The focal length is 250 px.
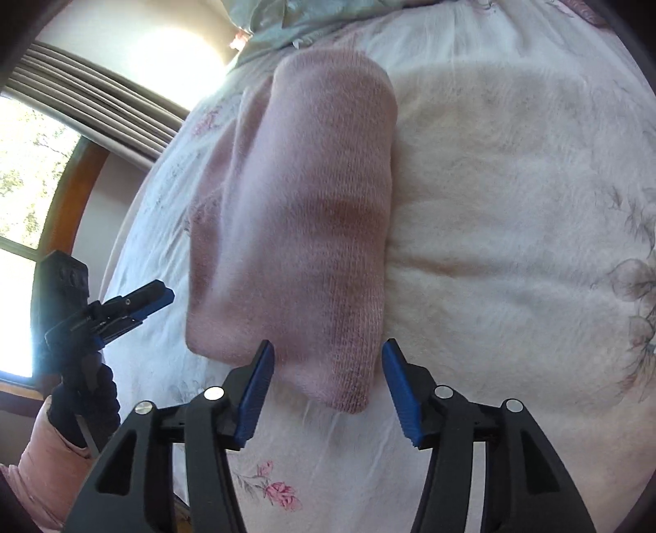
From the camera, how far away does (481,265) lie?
5.28 inches

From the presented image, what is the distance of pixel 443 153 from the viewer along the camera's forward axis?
15.6cm

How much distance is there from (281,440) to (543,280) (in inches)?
8.89

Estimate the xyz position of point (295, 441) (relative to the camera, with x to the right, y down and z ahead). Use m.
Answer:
(-0.026, 0.130, 0.171)

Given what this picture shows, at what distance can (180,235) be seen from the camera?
1.131 feet

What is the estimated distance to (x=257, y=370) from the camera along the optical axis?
0.299 feet

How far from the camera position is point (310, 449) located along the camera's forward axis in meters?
0.16

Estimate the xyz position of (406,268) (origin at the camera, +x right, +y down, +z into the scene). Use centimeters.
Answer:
(5.1, -0.7, 15.8)

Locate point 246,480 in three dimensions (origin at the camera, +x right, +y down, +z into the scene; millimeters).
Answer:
(-83, 204, 185)

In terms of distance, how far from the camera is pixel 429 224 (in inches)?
6.09

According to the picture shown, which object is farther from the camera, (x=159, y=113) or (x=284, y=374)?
(x=159, y=113)

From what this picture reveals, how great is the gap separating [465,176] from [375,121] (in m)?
0.07

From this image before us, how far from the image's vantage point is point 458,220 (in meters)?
0.14

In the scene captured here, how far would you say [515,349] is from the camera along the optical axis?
113 mm

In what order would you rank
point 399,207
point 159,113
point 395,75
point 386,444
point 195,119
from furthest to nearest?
point 159,113 → point 195,119 → point 395,75 → point 399,207 → point 386,444

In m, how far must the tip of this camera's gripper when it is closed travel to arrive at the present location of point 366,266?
0.05

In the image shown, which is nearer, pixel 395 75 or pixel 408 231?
pixel 408 231

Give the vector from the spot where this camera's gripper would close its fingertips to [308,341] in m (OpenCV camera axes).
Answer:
(-0.013, 0.001, 0.021)

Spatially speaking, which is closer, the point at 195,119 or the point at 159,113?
the point at 195,119

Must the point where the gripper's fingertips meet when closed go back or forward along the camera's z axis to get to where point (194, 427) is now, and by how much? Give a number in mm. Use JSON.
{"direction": "back", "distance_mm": 73}

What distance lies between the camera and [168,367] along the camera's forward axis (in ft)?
0.97

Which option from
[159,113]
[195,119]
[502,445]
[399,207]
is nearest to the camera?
[502,445]

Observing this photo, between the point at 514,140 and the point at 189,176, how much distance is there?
1.530 feet

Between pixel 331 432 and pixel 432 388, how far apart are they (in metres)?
0.11

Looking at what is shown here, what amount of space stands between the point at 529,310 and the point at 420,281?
74 millimetres

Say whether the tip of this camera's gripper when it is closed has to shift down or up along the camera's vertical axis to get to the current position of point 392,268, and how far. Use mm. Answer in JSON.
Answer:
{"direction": "up", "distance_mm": 44}

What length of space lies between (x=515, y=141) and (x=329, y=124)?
13.8 cm
